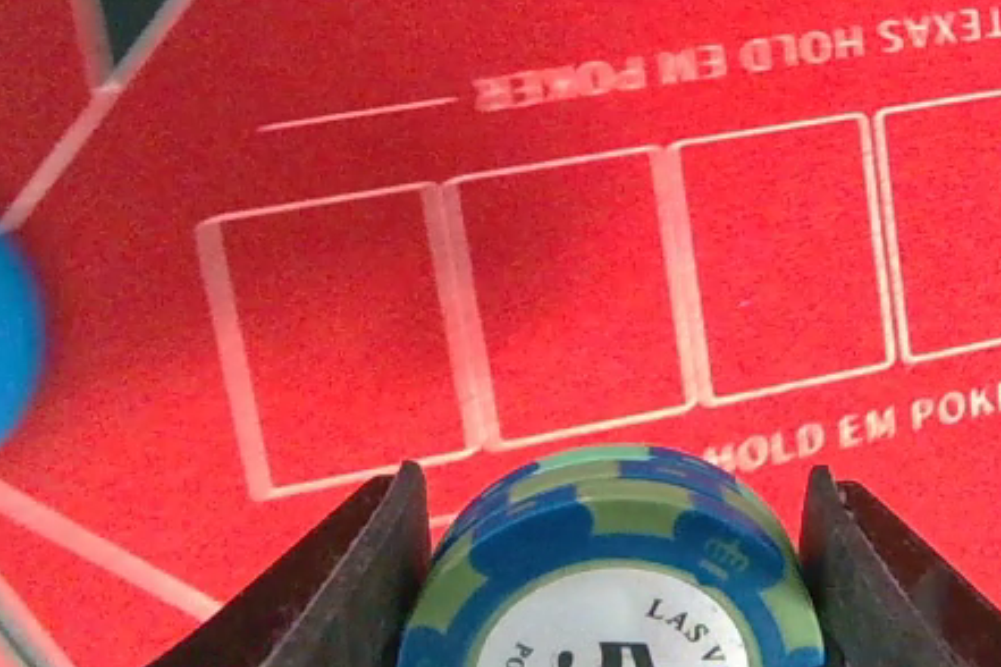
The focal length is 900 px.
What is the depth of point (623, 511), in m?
0.078
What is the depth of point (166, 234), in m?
0.135
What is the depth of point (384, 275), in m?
0.142
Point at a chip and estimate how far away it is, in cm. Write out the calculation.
Location: (611, 613)
Edges: (411, 615), (816, 615)
Size in pixels = 816 - 411 = 405 px
Actual size ~ 3.7 cm
Depth = focal length * actual size / size in pixels = 900 * 3.7 / 405 = 8.2 cm
